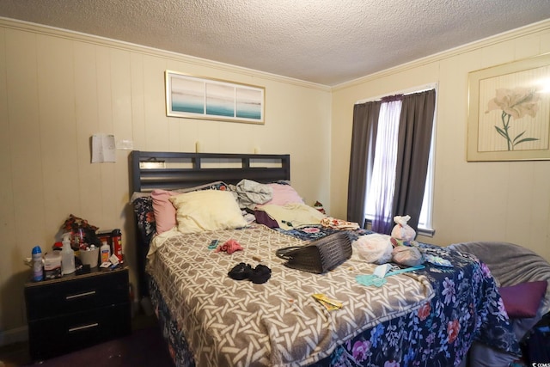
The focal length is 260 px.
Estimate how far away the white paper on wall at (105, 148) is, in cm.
229.5
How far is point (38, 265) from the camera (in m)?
1.77
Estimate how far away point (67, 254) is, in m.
1.85
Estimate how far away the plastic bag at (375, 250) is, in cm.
152.7
